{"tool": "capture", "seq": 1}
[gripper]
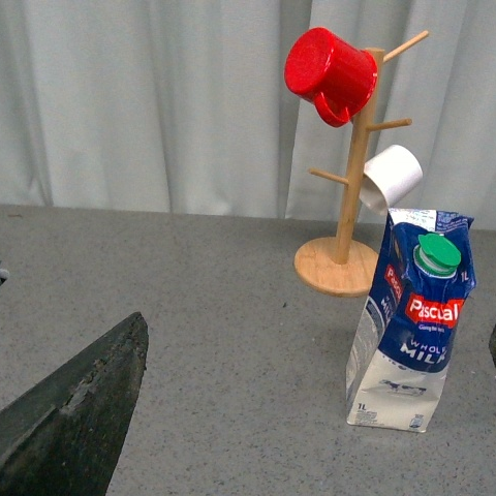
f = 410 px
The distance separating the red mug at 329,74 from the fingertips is 13.5 in.
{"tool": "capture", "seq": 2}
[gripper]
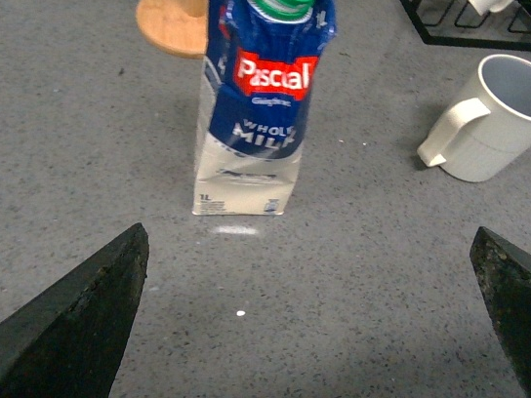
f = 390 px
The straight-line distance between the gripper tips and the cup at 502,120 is 11.0 in.
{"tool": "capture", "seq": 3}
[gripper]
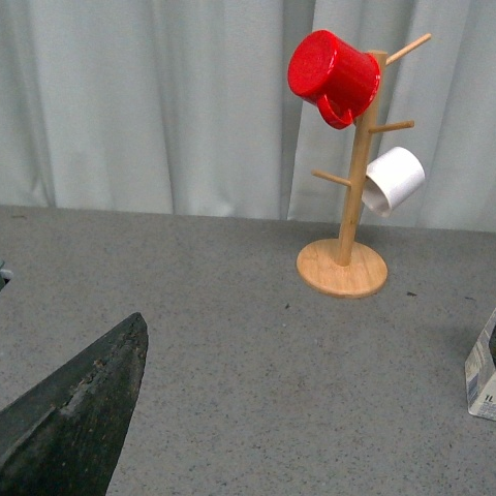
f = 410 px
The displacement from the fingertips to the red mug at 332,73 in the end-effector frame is 1.7 in right, 0.8 in up and 13.4 in forward.
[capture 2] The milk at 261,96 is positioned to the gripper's left.
